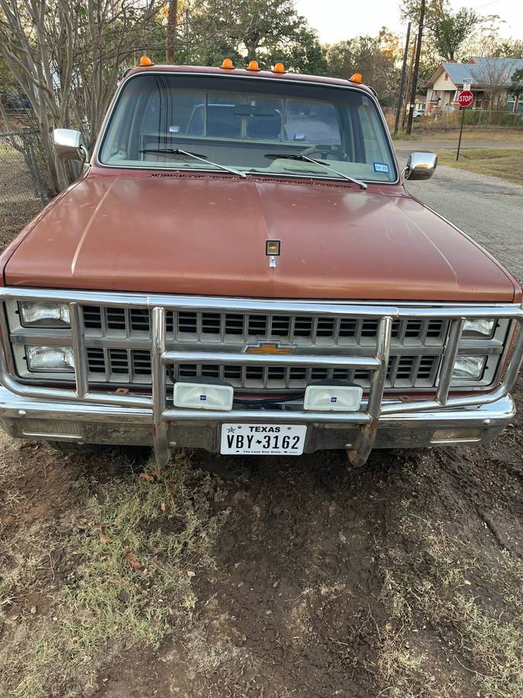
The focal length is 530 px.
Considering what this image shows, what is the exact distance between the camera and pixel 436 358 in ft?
8.07

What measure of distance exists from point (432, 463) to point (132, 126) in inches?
118

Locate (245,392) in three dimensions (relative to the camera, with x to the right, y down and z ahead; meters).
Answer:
(-0.07, 0.20, 2.37)

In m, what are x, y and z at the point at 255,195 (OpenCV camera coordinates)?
(-0.03, -0.86, 2.96)

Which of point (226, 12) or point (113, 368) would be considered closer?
point (113, 368)

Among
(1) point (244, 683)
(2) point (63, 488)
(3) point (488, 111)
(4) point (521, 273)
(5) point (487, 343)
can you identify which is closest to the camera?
(1) point (244, 683)

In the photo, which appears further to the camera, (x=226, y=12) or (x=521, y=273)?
(x=226, y=12)

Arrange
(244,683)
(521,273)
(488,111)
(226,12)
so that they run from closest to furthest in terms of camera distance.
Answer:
1. (244,683)
2. (521,273)
3. (226,12)
4. (488,111)

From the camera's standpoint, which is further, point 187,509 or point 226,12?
point 226,12

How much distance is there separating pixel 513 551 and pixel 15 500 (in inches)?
103

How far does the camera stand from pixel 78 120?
9188mm

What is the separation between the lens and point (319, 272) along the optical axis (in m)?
2.21

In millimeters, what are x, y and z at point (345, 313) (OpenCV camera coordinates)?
(341, -144, 2148)

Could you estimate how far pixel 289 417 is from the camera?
2.26m

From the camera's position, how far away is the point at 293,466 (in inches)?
128

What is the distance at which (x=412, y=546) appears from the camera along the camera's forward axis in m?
2.68

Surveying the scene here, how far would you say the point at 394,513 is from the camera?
2.90 meters

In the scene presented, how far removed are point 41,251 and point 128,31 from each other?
7591 millimetres

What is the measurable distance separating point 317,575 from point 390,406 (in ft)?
2.88

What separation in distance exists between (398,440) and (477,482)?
3.34 ft

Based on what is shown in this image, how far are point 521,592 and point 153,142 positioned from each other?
338cm

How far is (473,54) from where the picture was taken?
58.8 metres

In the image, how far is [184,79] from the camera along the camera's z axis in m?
3.67
